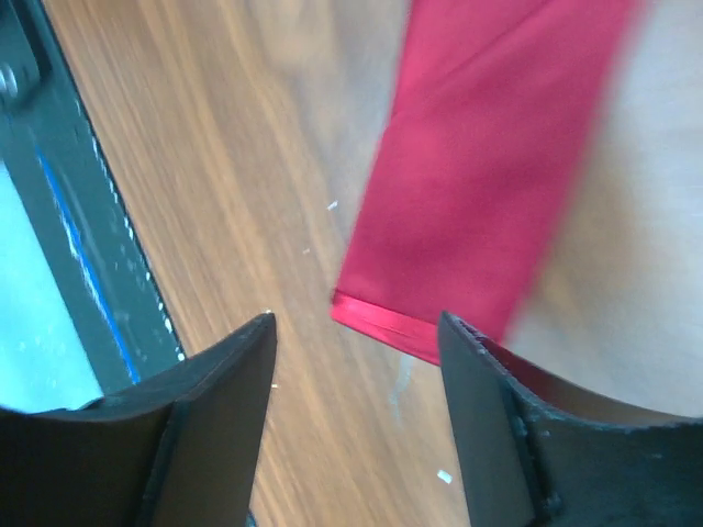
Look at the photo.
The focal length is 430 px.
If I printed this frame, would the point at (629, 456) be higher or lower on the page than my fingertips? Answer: Lower
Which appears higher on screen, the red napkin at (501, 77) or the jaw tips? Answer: The red napkin at (501, 77)
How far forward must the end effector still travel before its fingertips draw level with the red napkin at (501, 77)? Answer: ~0.070 m
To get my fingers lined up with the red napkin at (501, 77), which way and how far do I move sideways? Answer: Right: 0.052 m
